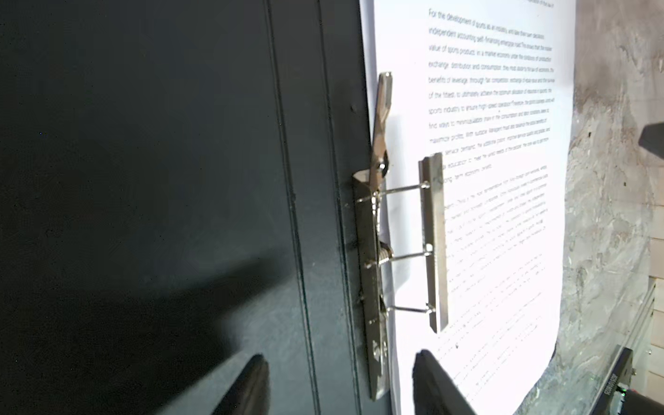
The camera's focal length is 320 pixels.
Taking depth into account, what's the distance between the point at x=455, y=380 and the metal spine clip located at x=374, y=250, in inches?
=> ~4.6 in.
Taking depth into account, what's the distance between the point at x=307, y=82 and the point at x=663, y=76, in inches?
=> ~25.8 in.
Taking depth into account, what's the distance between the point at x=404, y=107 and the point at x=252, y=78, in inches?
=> ~2.6 in.
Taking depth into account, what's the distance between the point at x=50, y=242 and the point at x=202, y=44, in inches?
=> ~2.3 in.
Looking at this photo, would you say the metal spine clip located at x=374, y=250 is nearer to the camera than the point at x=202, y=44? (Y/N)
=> N.
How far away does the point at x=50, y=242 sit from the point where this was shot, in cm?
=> ~7.5 cm.
